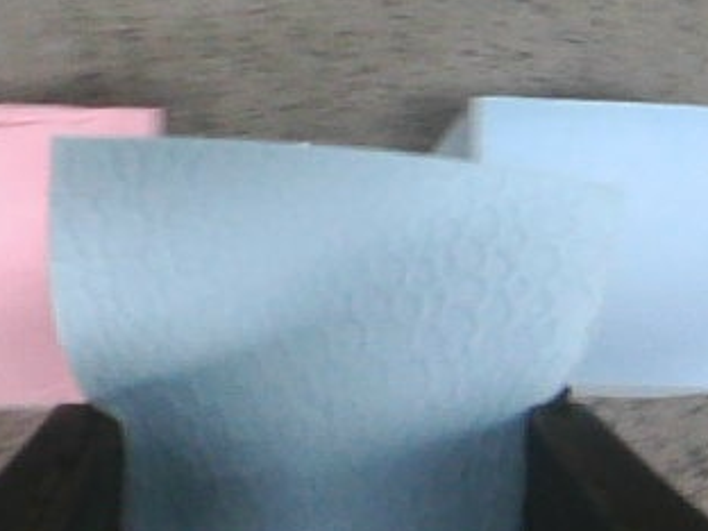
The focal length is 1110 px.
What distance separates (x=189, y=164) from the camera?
0.366 feet

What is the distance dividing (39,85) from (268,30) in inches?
2.47

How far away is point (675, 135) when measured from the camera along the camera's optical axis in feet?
0.796

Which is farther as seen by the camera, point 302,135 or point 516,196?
point 302,135

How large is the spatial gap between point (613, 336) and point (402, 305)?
0.420 ft

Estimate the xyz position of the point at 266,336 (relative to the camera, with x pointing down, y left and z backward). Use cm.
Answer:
(0.7, 0.9, -11.4)

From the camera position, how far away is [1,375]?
0.719ft

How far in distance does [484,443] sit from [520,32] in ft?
0.695

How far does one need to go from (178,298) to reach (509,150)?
13.8 cm

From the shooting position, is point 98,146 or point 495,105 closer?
point 98,146

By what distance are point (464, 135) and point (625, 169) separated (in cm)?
3.7

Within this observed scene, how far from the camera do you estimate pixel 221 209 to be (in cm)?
11.2

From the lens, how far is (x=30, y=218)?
0.225m

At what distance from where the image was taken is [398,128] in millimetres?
299

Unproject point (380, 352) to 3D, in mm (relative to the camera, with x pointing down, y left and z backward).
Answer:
(9, -3, -114)

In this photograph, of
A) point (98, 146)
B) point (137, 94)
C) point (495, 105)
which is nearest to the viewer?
point (98, 146)

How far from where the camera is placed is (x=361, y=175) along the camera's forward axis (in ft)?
0.371

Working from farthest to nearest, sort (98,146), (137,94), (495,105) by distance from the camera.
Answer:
(137,94)
(495,105)
(98,146)

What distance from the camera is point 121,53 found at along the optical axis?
0.294 metres

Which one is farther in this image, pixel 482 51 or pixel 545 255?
pixel 482 51

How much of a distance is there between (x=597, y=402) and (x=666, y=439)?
0.020 meters

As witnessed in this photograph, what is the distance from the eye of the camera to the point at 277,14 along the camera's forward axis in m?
0.301

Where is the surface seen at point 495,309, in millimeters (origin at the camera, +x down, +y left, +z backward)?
(5, -15, -115)
